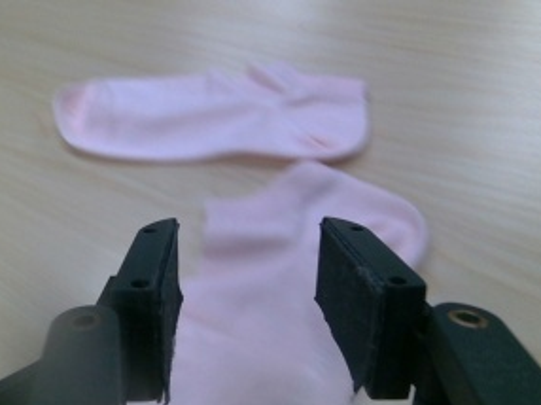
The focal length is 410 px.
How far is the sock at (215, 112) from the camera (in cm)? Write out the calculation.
Physical span ≈ 20.0 cm
Edges: (55, 112), (366, 112)
Span in pixels = 366 − 55 = 311 px
Distance from the camera = focal length × physical span / span in pixels = 410 × 20.0 / 311 = 26.4 cm
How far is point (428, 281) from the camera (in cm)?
17.1
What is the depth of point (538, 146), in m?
0.205
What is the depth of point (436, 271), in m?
0.173
